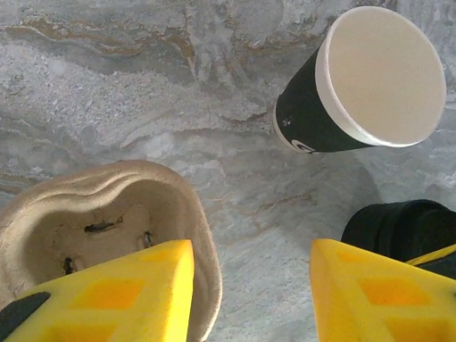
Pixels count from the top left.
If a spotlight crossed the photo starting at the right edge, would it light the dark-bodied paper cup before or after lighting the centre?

Before

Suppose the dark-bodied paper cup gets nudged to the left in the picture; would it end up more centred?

Yes

